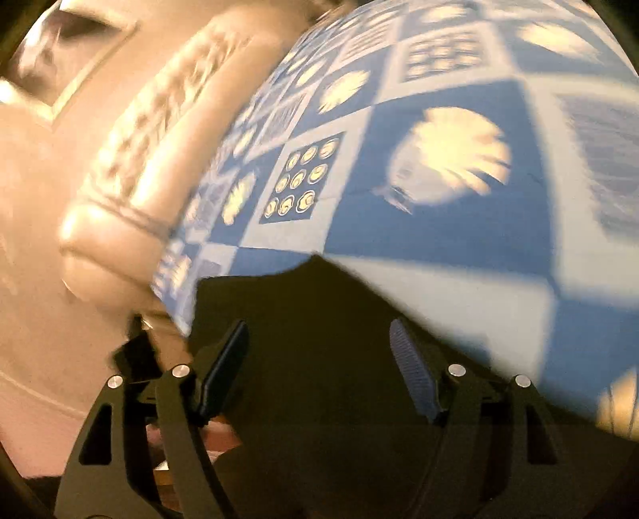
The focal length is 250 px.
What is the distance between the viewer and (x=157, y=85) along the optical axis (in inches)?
31.72

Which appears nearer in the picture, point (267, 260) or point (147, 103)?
point (267, 260)

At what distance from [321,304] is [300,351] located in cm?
5.1

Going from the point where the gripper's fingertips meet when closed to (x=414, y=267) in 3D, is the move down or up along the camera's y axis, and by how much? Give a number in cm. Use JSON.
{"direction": "up", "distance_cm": 2.9}

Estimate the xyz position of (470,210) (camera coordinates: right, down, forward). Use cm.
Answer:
(12.3, -3.8, 17.1)

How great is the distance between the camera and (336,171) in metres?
0.316

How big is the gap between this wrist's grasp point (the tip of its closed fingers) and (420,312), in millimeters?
87

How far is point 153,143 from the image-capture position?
2.732 feet

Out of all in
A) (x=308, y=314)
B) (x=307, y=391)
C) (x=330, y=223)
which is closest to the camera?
(x=307, y=391)

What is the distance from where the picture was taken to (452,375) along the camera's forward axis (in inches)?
2.72

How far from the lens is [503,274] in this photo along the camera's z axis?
13.7cm

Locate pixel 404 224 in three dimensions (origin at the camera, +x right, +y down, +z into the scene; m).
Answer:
(0.076, -0.030, 0.213)

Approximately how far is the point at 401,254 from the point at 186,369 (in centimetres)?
18.2

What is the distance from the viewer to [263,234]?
389 millimetres

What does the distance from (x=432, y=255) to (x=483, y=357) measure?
90 millimetres

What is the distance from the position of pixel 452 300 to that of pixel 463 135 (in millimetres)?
168

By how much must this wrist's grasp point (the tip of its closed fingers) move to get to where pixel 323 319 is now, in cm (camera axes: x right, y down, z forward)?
(0.2, 2.0, 9.0)

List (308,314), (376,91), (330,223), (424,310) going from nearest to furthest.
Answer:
(424,310)
(308,314)
(330,223)
(376,91)

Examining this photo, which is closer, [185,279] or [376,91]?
[376,91]

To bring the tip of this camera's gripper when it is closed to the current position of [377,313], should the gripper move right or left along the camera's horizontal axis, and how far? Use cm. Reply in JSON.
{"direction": "right", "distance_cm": 4.4}

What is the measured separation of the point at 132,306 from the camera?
0.836 m

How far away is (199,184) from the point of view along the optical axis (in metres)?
0.946

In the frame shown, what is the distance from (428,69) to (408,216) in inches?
10.55

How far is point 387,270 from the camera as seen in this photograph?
20.8 cm

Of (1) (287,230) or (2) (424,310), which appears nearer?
(2) (424,310)

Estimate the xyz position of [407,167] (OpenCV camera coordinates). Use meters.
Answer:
(0.091, -0.094, 0.234)

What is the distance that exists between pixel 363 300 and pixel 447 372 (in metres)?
0.129
